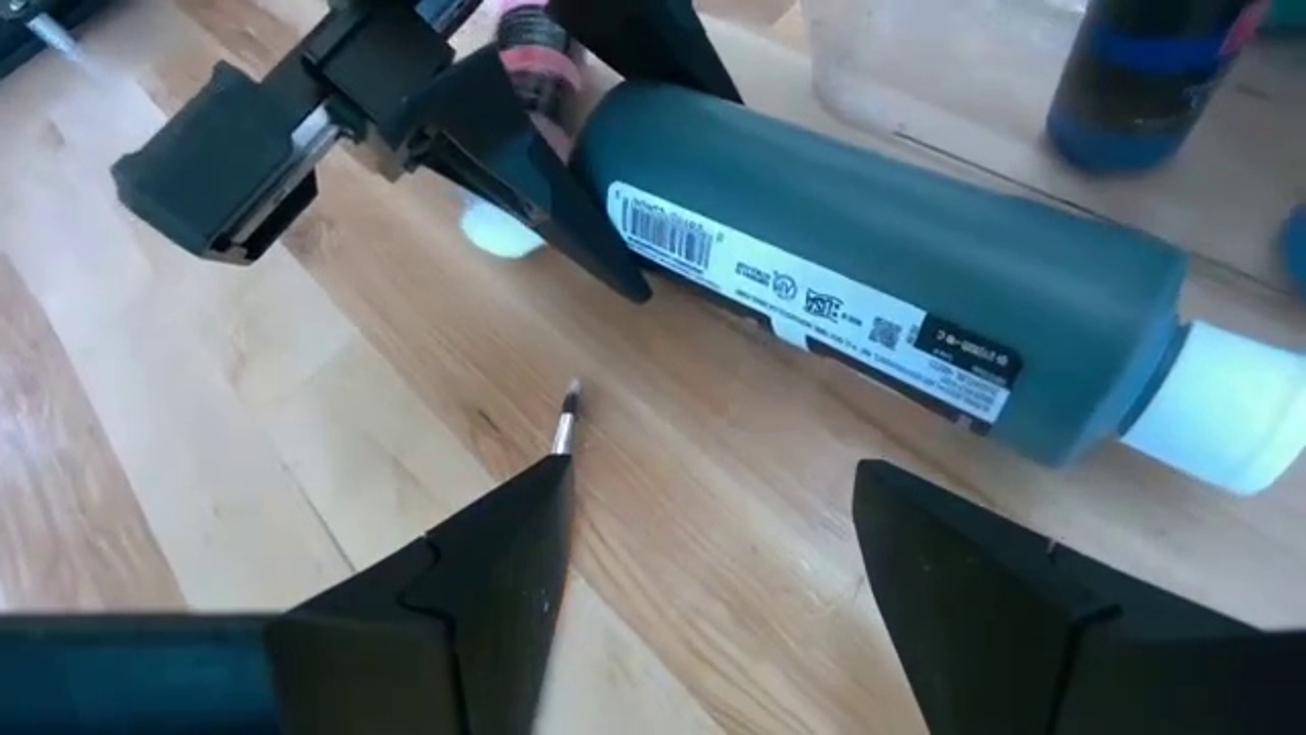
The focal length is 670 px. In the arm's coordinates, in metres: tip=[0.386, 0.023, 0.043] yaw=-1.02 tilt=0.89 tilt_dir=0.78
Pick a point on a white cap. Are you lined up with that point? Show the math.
White cap: pixel (496, 233)
Where the gripper would land if lowered straight down: (763, 559)
Offset right in the picture ≈ -0.076 m
Offset up in the picture ≈ 0.105 m
Picture right, in the arm's axes = (cos(yaw), sin(yaw)) = (cos(-1.02), sin(-1.02)) = (0.523, -0.852)
Picture up, in the arm's axes = (-sin(yaw), cos(yaw)) = (0.852, 0.523)
Move = offset right × picture right + offset up × picture up = -0.076 × (0.523, -0.852) + 0.105 × (0.852, 0.523) = (0.050, 0.120) m
Goal = tip + move = (0.386, 0.023) + (0.050, 0.120) = (0.436, 0.143) m
Distance to move = √(0.050² + 0.120²) = 0.130 m
Lined up (within 0.02 m)? 0.130 ≥ 0.02, so no
